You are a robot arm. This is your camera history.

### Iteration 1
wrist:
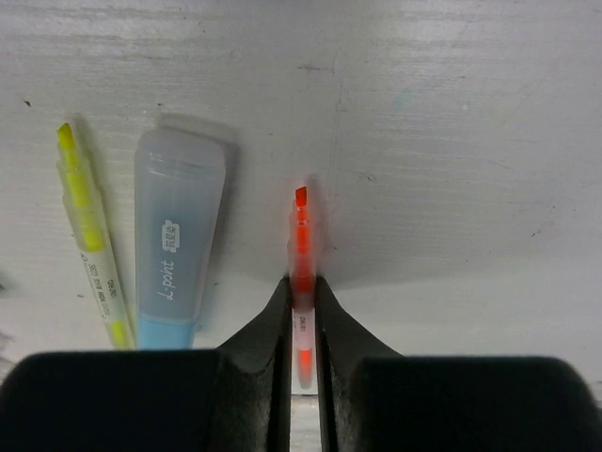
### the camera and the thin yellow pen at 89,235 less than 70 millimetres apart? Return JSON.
{"answer": false}

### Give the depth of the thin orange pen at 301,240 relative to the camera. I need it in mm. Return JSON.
{"answer_mm": 122}


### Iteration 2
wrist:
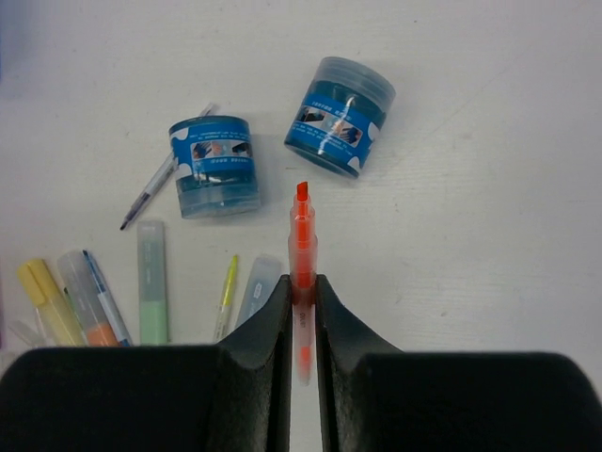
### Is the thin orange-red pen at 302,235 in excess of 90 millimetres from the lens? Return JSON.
{"answer": true}

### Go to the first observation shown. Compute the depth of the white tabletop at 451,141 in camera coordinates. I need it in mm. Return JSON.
{"answer_mm": 100}


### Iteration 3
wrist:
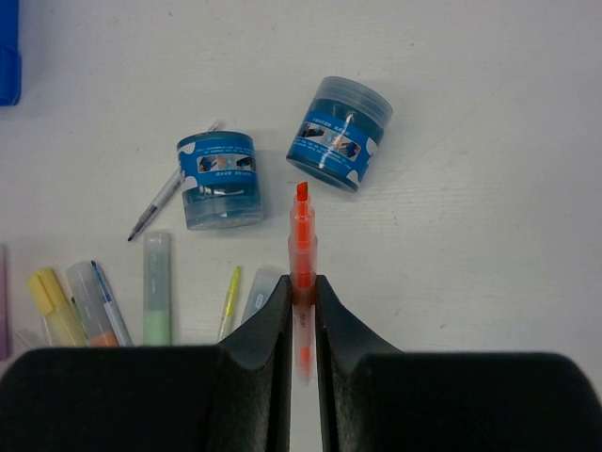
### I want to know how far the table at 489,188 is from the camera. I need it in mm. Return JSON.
{"answer_mm": 314}


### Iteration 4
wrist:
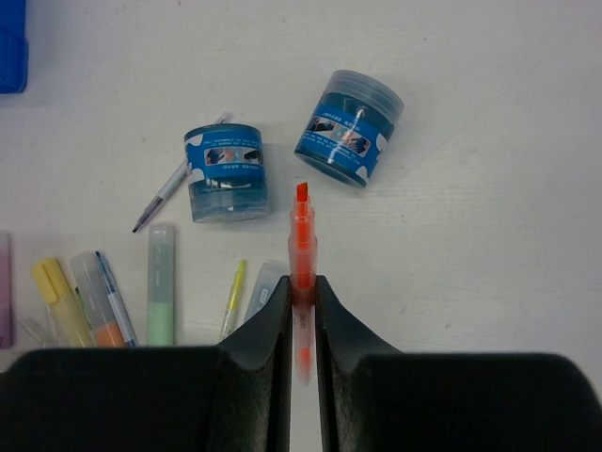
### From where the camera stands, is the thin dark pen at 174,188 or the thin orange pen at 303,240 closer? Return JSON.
{"answer": "thin orange pen"}

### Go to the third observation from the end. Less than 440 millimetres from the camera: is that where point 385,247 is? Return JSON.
{"answer": true}

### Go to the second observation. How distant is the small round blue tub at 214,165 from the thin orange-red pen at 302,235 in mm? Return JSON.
{"answer_mm": 175}


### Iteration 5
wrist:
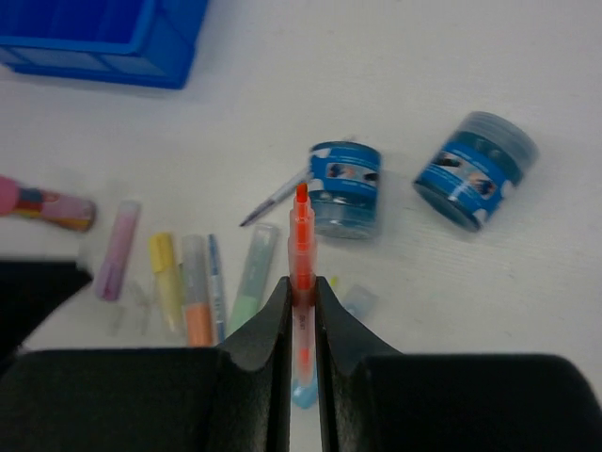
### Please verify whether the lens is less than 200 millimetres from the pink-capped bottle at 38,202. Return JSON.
{"answer": false}

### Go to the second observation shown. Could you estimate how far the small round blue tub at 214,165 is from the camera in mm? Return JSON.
{"answer_mm": 271}

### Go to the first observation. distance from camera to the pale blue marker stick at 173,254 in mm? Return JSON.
{"answer_mm": 113}

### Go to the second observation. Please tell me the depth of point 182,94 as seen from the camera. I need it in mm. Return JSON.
{"answer_mm": 337}

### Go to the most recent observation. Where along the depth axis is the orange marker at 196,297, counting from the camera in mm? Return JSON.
{"answer_mm": 374}

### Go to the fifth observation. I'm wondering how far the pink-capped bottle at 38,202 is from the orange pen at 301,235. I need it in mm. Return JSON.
{"answer_mm": 396}

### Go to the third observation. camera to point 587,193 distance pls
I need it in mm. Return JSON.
{"answer_mm": 303}

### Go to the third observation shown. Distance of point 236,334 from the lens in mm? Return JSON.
{"answer_mm": 88}

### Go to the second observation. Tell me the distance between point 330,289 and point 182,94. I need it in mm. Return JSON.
{"answer_mm": 284}

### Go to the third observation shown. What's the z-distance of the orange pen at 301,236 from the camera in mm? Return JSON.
{"answer_mm": 118}

